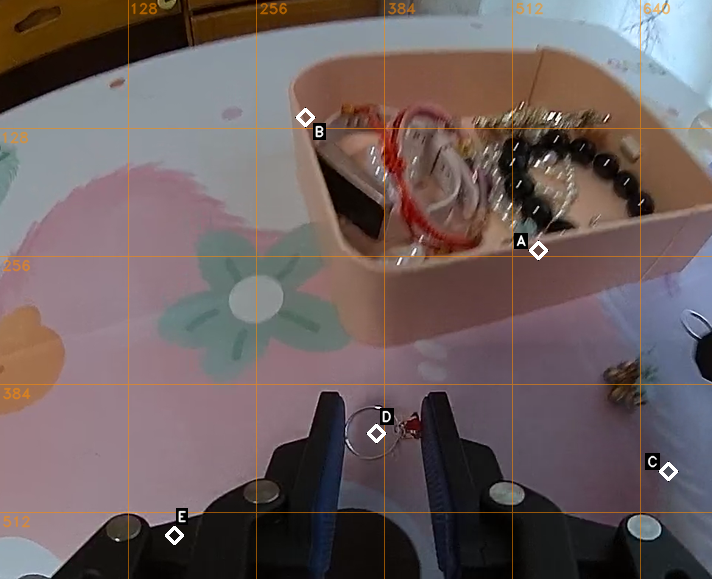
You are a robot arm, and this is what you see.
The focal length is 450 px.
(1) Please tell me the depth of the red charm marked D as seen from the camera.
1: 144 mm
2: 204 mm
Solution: 1: 144 mm
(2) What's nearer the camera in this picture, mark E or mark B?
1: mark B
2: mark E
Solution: 2: mark E
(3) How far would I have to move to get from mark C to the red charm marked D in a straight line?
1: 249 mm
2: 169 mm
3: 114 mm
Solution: 3: 114 mm
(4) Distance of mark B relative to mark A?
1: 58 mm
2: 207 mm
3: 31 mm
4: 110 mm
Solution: 4: 110 mm
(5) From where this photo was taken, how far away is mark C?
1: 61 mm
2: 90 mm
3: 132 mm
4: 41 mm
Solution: 3: 132 mm
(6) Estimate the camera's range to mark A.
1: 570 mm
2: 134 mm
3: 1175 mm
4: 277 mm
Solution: 2: 134 mm
